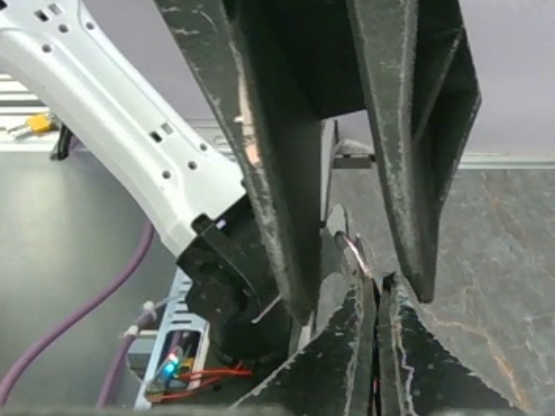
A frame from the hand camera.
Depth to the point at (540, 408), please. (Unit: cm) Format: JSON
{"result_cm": 48.2}
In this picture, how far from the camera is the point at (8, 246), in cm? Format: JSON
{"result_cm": 68.3}
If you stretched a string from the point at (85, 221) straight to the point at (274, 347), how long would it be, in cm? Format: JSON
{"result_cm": 26.9}
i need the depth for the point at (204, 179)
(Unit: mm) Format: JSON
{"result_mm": 465}
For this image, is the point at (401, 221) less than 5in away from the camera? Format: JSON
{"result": false}
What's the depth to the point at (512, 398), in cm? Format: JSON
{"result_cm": 49.2}
